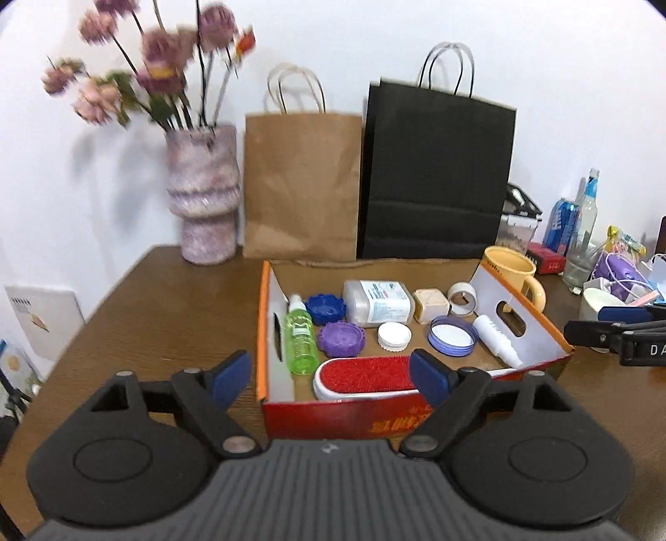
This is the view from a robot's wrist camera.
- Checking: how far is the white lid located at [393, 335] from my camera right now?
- The white lid located at [393, 335] sits about 368 mm away.
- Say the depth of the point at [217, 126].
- 423 mm from the camera.
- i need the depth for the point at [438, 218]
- Approximately 506 mm.
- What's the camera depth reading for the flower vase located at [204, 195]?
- Roughly 459 mm from the viewpoint.
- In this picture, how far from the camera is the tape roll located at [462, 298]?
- 429 mm or so.
